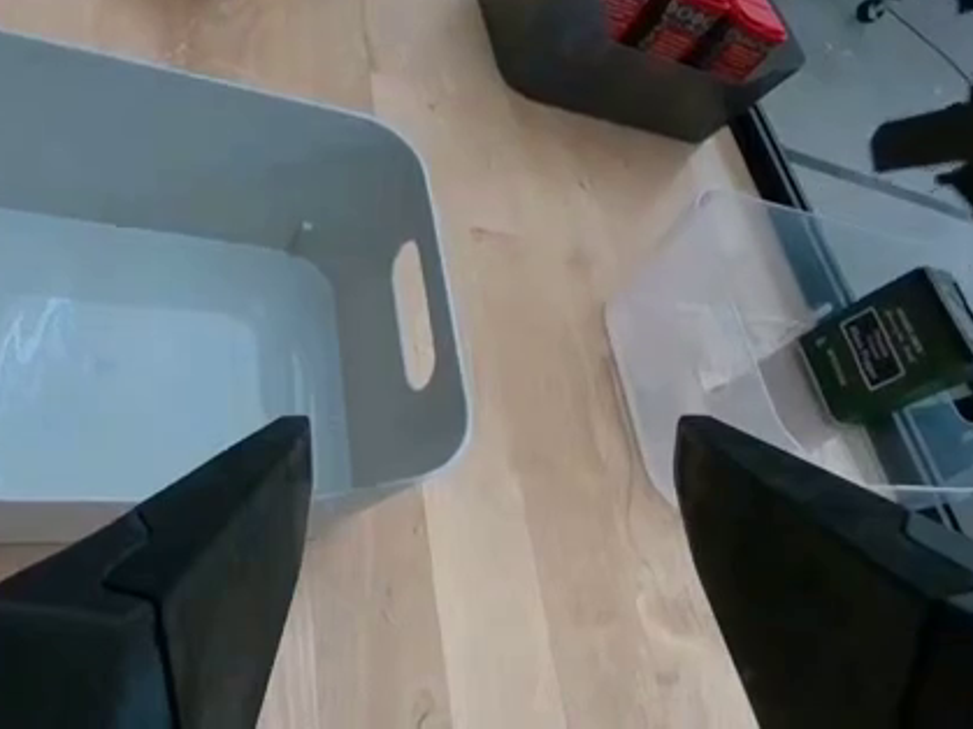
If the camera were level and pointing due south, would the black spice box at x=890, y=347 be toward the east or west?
west
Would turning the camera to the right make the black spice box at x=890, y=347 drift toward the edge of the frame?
no
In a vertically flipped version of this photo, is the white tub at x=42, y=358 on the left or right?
left
